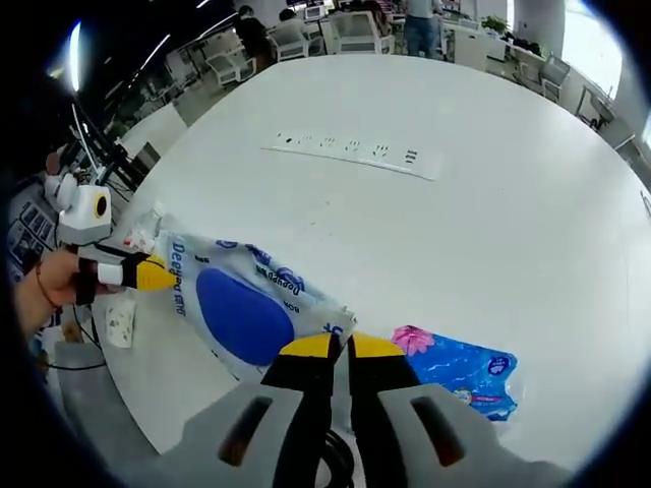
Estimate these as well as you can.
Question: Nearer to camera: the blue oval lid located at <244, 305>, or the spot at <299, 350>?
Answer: Closer: the spot at <299, 350>

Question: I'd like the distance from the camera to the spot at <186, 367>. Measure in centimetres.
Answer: Estimated at 17 centimetres.

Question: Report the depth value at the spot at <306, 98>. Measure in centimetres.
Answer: I'd say 41 centimetres.

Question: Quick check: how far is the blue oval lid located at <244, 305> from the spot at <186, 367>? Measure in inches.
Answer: Looks like 6 inches.

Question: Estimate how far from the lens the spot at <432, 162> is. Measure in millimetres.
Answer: I'd say 253 millimetres.

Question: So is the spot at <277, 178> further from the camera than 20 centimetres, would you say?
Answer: Yes

